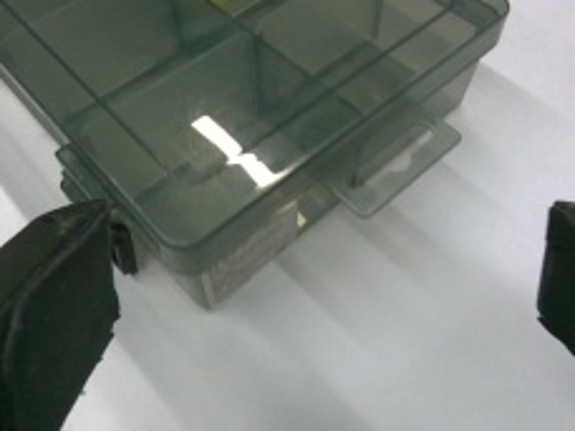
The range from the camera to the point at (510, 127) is 20.5 centimetres.
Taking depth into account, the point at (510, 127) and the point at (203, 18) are 12.0 centimetres apart.
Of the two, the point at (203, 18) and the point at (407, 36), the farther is the point at (203, 18).
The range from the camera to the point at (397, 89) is 15.6 centimetres.
